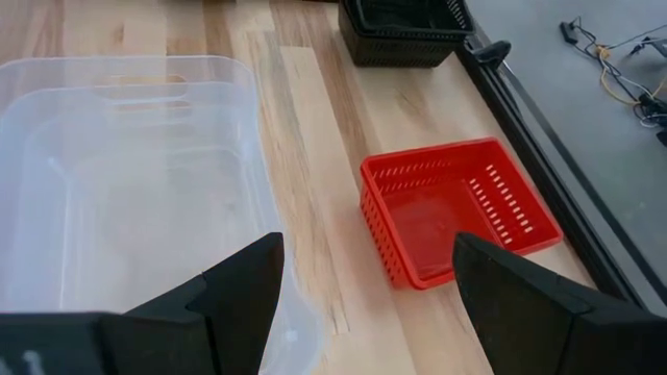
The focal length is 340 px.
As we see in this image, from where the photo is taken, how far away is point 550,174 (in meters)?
0.401

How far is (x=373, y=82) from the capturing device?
1.422 ft

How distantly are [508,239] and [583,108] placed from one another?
2358 millimetres

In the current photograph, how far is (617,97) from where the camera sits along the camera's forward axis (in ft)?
7.577

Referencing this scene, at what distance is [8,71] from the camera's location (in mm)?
198

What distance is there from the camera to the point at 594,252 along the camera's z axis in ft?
1.160

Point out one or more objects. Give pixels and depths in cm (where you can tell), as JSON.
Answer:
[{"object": "red perforated plastic basket", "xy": [459, 209], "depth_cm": 35.1}, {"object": "clear basket", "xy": [126, 188]}]

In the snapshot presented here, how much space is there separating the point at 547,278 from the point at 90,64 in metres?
0.268

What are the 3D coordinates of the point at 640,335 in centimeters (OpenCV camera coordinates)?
(4.3, 2.1, 4.7)

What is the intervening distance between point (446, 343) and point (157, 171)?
11.57 inches

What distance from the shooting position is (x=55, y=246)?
253 mm

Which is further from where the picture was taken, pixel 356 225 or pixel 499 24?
pixel 499 24

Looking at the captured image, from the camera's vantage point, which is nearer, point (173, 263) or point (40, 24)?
point (173, 263)

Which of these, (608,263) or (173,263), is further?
(608,263)

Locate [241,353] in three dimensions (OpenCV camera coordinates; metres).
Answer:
(-0.020, 0.035, 0.072)

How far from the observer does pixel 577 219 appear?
0.373m

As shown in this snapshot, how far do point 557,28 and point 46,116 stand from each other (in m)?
3.358

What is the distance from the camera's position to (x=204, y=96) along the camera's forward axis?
26.6cm
